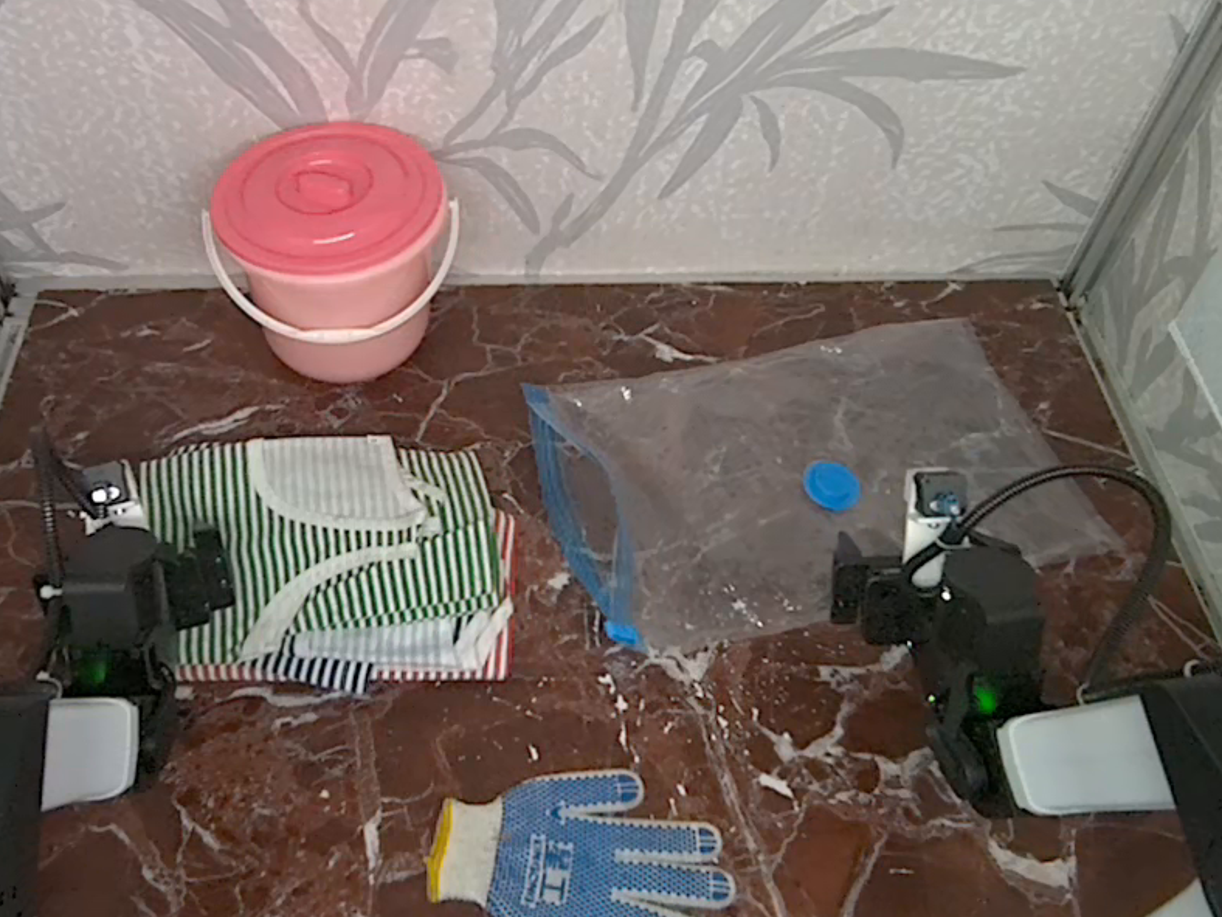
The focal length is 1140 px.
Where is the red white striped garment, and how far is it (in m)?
(507, 539), 1.020 m
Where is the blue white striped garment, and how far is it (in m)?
(338, 661), 0.920 m
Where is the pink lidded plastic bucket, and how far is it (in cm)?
(335, 241), 101.0 cm
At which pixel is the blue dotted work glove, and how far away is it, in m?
(551, 860), 0.848 m
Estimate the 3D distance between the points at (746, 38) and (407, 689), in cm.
65.5
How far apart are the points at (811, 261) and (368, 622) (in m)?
0.661
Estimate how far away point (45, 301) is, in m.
1.230
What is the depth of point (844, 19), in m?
1.039
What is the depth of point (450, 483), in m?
1.008
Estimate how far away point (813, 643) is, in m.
0.966
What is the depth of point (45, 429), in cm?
111.4
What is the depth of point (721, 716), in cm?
92.2
